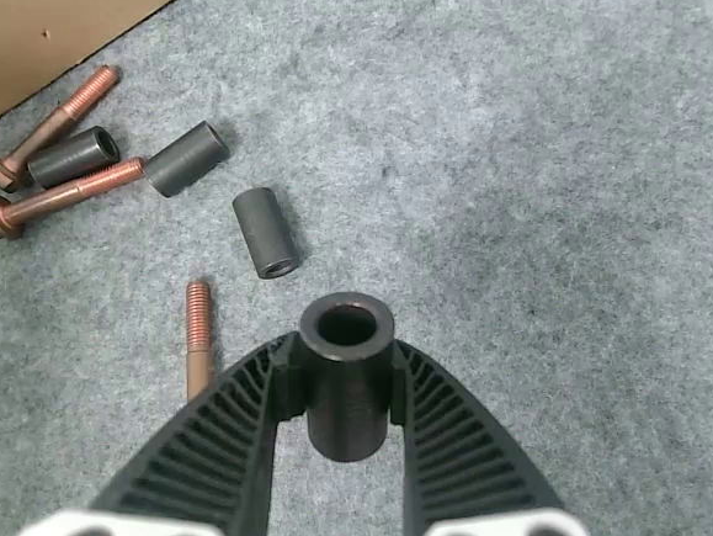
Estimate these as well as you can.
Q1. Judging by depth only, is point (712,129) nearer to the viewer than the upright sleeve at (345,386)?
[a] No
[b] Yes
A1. [a] No

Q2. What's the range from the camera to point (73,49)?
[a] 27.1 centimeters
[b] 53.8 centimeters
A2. [a] 27.1 centimeters

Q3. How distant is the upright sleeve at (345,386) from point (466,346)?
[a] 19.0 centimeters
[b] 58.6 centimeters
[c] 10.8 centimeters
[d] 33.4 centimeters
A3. [c] 10.8 centimeters

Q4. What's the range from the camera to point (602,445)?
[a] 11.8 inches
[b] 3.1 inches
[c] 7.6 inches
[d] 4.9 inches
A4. [c] 7.6 inches

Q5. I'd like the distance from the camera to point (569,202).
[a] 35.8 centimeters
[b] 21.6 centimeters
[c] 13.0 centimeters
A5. [b] 21.6 centimeters

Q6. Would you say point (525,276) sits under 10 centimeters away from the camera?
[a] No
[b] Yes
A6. [a] No

